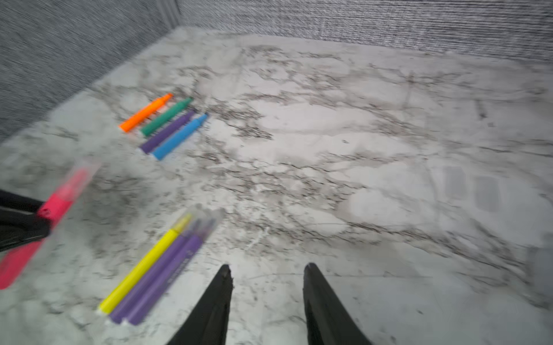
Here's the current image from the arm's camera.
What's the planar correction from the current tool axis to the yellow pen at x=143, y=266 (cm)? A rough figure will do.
It's 14 centimeters to the left and 10 centimeters down.
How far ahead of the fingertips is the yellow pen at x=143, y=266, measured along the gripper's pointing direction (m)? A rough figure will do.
0.08 meters or so.
